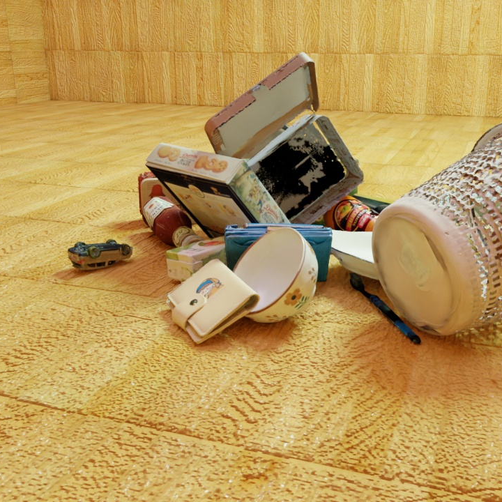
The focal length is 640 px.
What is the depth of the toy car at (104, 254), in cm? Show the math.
Edge pixels: (68, 257), (132, 252)
Physical size: about 9.0 cm
Size in pixels = sqrt((132 - 68)^2 + (257 - 252)^2) = 64 px
Distance from the camera = focal length * physical size / size in pixels = 640 * 9.0 / 64 = 90.0 cm
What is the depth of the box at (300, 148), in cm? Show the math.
Edge pixels: (247, 89), (333, 206)
Physical size: about 21.8 cm
Size in pixels = sqrt((333 - 247)^2 + (206 - 89)^2) = 145 px
Distance from the camera = focal length * physical size / size in pixels = 640 * 21.8 / 145 = 96.2 cm
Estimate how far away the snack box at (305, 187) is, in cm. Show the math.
Edge pixels: (280, 208), (353, 157)
Physical size: about 15.0 cm
Size in pixels = sqrt((353 - 280)^2 + (208 - 157)^2) = 89 px
Distance from the camera = focal length * physical size / size in pixels = 640 * 15.0 / 89 = 107.9 cm
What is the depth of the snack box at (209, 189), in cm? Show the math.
Edge pixels: (147, 158), (288, 221)
Physical size: about 22.0 cm
Size in pixels = sqrt((288 - 147)^2 + (221 - 158)^2) = 154 px
Distance from the camera = focal length * physical size / size in pixels = 640 * 22.0 / 154 = 91.4 cm
